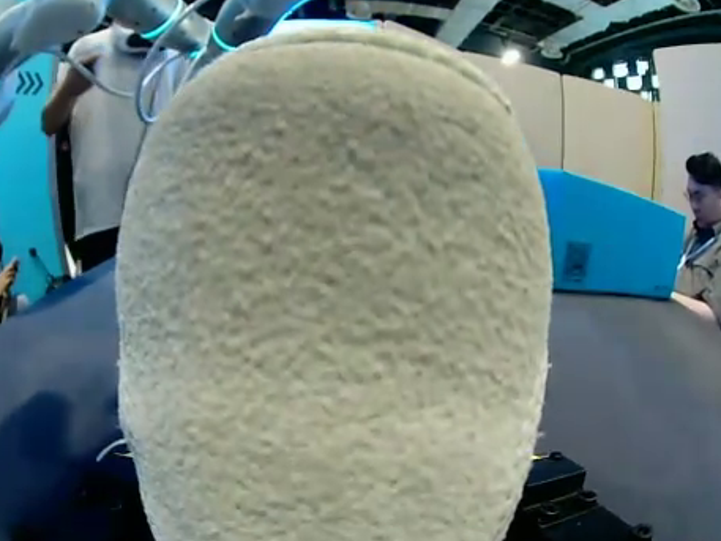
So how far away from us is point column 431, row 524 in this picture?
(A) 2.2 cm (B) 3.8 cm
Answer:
B
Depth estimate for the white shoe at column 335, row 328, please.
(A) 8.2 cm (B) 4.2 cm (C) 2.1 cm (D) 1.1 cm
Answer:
B
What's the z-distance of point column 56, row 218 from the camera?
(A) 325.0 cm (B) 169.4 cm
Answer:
B
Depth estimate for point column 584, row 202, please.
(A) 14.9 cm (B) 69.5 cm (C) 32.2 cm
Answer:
C
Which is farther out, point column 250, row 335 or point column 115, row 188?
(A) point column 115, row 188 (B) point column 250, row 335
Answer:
A
